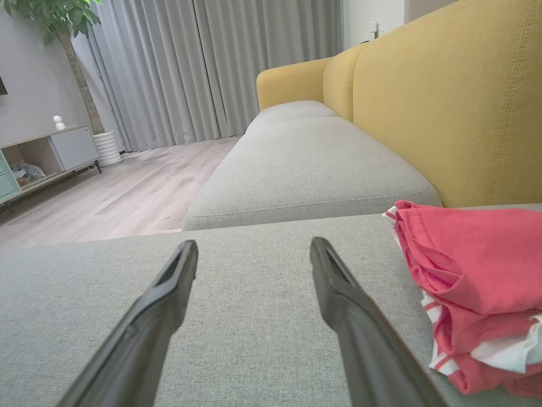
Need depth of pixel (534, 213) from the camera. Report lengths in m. Approximately 0.229m.
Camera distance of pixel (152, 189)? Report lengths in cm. Approximately 202.2cm.
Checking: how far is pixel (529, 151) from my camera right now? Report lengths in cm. Approximately 46.3cm.
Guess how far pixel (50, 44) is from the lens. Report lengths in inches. Approximately 105.6in.
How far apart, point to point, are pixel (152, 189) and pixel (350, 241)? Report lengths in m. Approximately 1.948m.
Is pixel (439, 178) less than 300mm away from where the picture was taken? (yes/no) No.
